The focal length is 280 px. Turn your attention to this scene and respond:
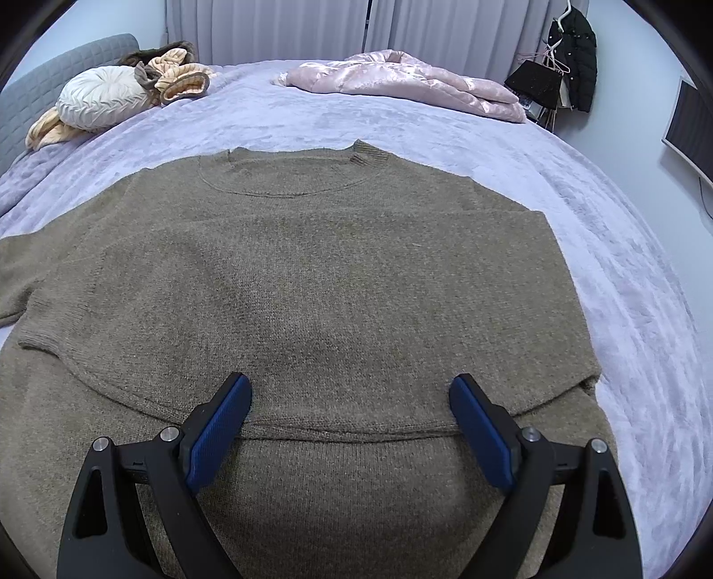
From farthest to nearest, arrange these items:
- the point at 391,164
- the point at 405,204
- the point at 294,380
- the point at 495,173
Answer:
the point at 495,173 > the point at 391,164 > the point at 405,204 > the point at 294,380

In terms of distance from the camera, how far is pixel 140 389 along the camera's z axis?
0.089m

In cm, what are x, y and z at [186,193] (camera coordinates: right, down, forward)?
(-12.8, -8.7, 17.6)

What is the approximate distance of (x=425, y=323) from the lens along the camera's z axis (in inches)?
4.81

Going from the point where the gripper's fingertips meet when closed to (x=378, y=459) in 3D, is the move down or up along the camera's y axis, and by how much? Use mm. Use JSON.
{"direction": "down", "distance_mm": 20}

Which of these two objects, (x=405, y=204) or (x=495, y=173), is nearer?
(x=405, y=204)

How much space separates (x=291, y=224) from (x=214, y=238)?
4.6 cm

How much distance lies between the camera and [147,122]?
1.155 feet

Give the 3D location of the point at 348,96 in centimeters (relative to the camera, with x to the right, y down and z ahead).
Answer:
(-0.2, -38.9, 40.3)

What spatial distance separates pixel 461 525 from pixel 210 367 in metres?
0.119

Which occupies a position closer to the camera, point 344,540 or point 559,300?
point 344,540

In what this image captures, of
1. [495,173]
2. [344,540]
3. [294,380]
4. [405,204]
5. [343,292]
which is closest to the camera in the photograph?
[344,540]

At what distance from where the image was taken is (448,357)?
0.372 feet

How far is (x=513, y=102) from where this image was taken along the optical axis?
0.465m

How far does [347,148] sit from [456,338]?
20.3 cm

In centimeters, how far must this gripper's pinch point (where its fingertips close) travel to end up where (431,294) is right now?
5.7

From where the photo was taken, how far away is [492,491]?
0.080 metres

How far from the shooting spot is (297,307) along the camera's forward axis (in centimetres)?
12.1

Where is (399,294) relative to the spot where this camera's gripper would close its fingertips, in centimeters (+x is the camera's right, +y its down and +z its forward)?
(2.3, -4.2, 0.1)

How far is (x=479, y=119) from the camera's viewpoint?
0.422m

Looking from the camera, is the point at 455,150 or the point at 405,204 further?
the point at 455,150

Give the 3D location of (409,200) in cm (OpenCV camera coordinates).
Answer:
(4.4, -7.5, 18.5)

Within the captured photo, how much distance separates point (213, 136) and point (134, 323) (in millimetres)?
277

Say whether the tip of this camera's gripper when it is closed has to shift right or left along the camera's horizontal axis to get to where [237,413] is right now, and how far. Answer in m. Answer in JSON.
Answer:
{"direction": "left", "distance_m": 0.041}

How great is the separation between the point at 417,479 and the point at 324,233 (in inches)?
5.14

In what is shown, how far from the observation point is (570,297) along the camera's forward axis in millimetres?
139

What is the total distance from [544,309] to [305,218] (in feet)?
0.501
